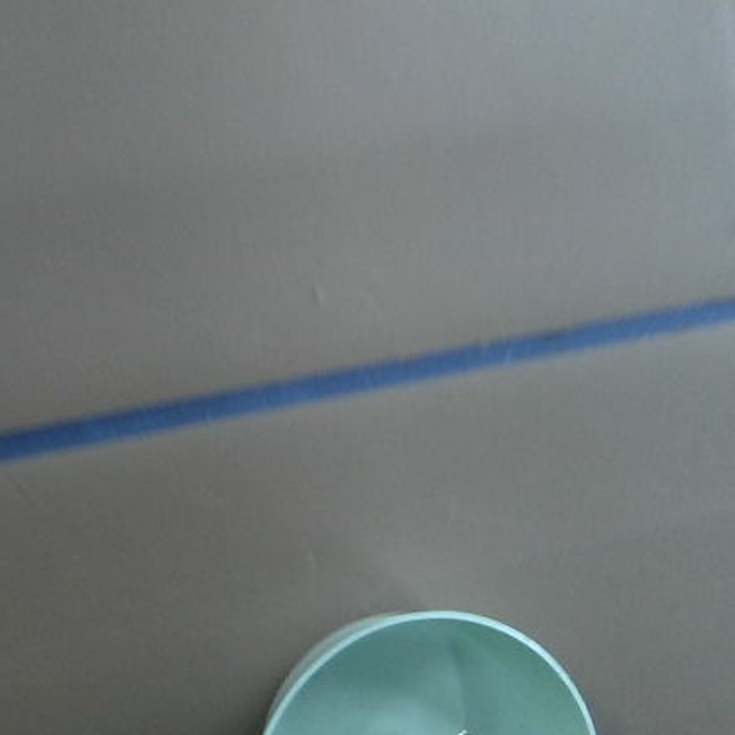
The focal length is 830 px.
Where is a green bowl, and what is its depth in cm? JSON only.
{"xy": [438, 710], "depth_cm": 31.4}
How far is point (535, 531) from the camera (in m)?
0.332
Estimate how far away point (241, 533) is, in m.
0.307
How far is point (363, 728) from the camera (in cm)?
30.8
